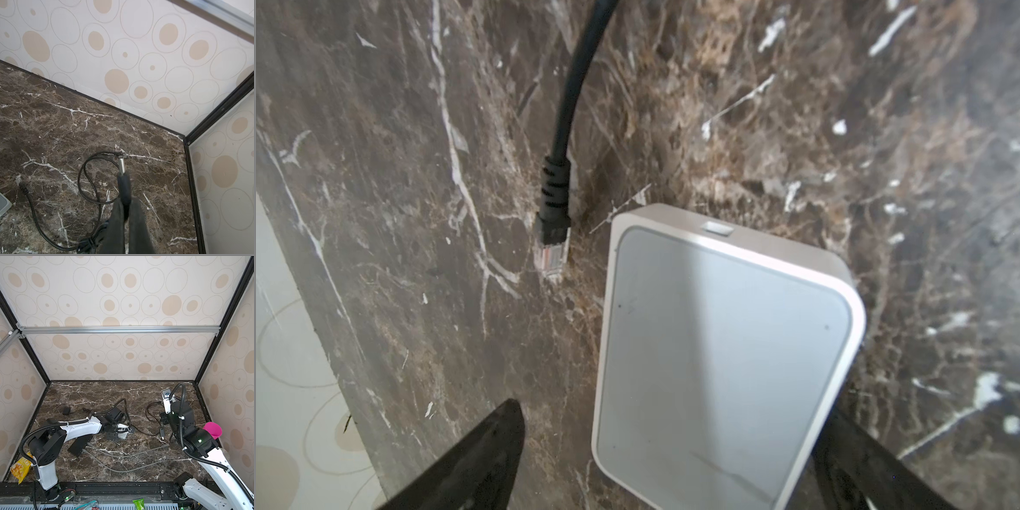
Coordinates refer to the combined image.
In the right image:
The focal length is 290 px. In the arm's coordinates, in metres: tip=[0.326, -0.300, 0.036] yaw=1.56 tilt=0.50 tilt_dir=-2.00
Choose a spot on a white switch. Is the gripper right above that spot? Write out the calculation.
White switch: at (720, 350)
Spot straight below the gripper: (669, 411)
Error right in the image ≈ 0.017 m
Error up in the image ≈ 0.025 m
Image right, in the arm's axes = (cos(yaw), sin(yaw)) = (cos(1.56), sin(1.56)) = (0.011, 1.000)
Image up, in the arm's axes = (-sin(yaw), cos(yaw)) = (-1.000, 0.011)
Move = error right × image right + error up × image up = 0.017 × (0.011, 1.000) + 0.025 × (-1.000, 0.011) = (-0.025, 0.017) m
New position = tip + move = (0.326, -0.300) + (-0.025, 0.017) = (0.301, -0.283) m
Length of the move = √((-0.025)² + 0.017²) = 0.030 m
Lined up (within 0.02 m)? 0.030 ≥ 0.02, so no
